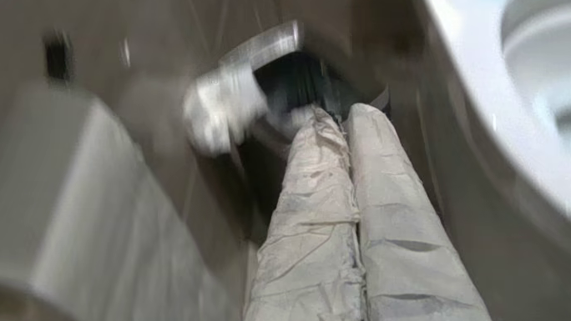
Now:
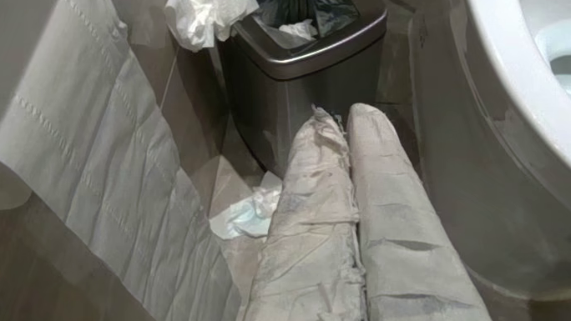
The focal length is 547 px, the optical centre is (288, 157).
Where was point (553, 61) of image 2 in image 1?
[557, 117]
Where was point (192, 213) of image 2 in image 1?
[221, 312]
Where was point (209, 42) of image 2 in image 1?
[227, 144]
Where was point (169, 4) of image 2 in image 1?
[185, 110]
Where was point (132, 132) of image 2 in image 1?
[156, 245]
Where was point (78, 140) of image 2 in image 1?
[108, 263]
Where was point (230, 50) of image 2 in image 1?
[245, 146]
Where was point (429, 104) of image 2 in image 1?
[445, 171]
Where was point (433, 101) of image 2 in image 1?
[449, 167]
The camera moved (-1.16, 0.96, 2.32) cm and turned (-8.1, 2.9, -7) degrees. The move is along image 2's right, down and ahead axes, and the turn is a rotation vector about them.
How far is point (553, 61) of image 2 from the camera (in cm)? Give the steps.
Same point in image 1: (557, 117)
Lens distortion: small
With the camera's turn undone = (557, 117) rotated by (8.1, -2.9, 7) degrees = (535, 72)
Parallax in x = 535 − 553 = -18 px
Pixels from centre = 535 − 288 = 247 px
Depth = (focal length × move right − pixels from centre × move ahead) ÷ parallax = (547 × (-1.16) − 247 × 2.32) ÷ (-18) = (-634.52 − 573.04) ÷ (-18) = -1207.56 ÷ (-18) = 67.1 cm
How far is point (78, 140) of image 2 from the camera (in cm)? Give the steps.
Same point in image 1: (108, 263)
Lens distortion: small
With the camera's turn undone = (108, 263) rotated by (8.1, -2.9, 7) degrees = (73, 161)
Parallax in y = 161 − 140 = 21 px
Pixels from centre = 161 − 157 = 4 px
Depth = (focal length × move down − pixels from centre × move ahead) ÷ parallax = (547 × 0.96 − 4 × 2.32) ÷ 21 = (525.12 − 9.28) ÷ 21 = 515.84 ÷ 21 = 24.6 cm
